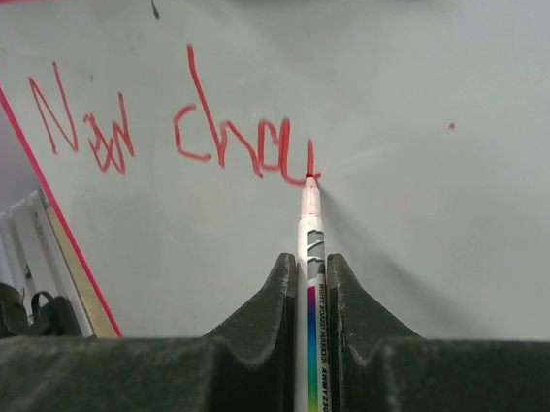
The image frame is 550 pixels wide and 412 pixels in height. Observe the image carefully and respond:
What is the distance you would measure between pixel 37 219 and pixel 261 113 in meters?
0.504

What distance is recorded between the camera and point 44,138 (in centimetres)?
27.7

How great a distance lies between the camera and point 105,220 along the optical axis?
291 mm

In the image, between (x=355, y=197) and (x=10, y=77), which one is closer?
(x=355, y=197)

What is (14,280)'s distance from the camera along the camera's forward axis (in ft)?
1.734

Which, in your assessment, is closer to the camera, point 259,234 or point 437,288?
point 437,288

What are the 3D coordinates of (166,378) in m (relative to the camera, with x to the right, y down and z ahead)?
(-0.010, 0.016, 0.039)

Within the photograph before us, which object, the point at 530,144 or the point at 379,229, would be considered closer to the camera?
the point at 530,144

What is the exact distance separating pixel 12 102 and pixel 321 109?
0.679 ft

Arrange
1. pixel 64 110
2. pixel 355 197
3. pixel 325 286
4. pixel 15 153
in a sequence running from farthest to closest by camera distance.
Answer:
pixel 15 153, pixel 64 110, pixel 355 197, pixel 325 286

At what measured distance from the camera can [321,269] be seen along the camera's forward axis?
0.137m

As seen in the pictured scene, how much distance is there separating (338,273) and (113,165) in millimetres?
179

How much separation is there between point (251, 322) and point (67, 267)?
48.6cm

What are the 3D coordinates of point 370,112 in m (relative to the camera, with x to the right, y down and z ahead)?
(0.037, -0.036, 0.160)

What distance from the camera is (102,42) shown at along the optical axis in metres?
0.212

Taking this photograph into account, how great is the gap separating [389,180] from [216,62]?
0.292 feet

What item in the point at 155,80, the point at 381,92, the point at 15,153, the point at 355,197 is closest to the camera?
the point at 381,92

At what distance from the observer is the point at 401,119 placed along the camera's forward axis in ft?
0.510

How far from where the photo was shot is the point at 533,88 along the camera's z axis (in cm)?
12.8

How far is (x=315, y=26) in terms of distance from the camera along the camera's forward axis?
155mm

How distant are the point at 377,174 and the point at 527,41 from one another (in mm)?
71

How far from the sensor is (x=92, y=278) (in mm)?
343

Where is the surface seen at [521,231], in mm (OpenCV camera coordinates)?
(95, 10, 152)
